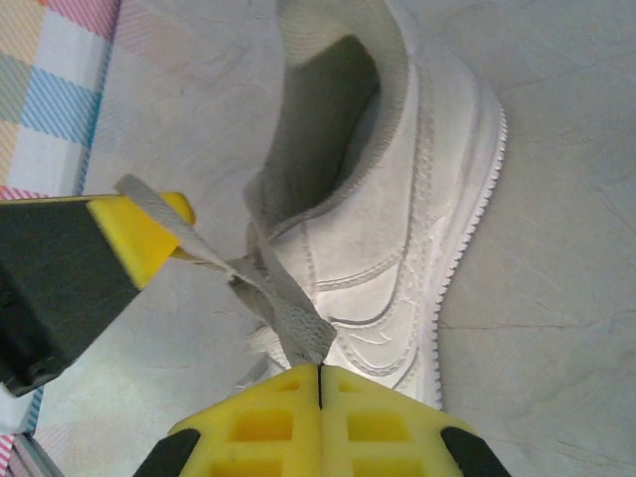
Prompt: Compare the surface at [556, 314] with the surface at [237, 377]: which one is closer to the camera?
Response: the surface at [556, 314]

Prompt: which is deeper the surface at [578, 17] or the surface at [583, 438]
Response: the surface at [578, 17]

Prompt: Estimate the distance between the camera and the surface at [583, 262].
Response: about 6.6 inches

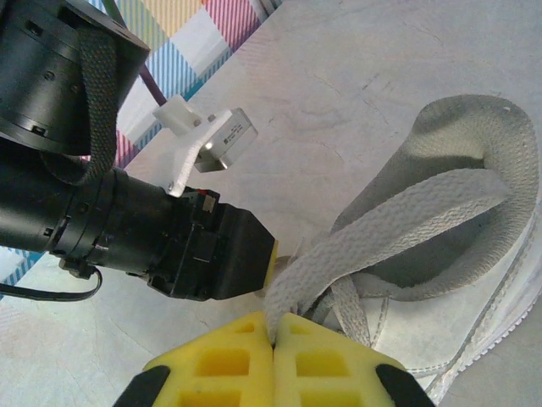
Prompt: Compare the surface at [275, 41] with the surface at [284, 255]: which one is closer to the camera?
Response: the surface at [284, 255]

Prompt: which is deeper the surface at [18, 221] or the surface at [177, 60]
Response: the surface at [177, 60]

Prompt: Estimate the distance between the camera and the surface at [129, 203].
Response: about 7.1 inches

